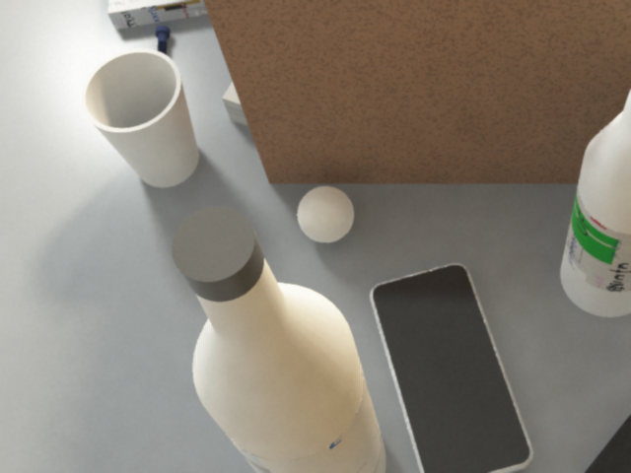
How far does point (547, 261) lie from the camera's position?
62.7 centimetres

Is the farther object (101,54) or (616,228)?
(101,54)

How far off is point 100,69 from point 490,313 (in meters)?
0.320

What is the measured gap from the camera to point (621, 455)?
21.64 inches

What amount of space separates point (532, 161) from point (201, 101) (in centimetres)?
26.9

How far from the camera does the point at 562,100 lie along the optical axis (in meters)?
0.568

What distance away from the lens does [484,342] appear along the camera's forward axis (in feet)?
1.959

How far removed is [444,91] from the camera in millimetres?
570

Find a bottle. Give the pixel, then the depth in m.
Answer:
(274, 357), 0.374 m

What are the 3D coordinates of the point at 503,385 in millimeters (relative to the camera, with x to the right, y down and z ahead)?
(119, 95, 582)

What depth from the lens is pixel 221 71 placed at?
74.7 centimetres

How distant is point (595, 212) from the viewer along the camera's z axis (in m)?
0.505

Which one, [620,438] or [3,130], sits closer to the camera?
[620,438]

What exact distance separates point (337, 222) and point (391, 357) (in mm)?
99

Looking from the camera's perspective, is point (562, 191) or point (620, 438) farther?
point (562, 191)

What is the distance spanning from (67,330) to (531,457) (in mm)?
331

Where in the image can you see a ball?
(325, 214)

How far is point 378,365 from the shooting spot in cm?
60.9

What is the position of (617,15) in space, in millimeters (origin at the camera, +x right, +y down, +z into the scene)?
(164, -120, 497)
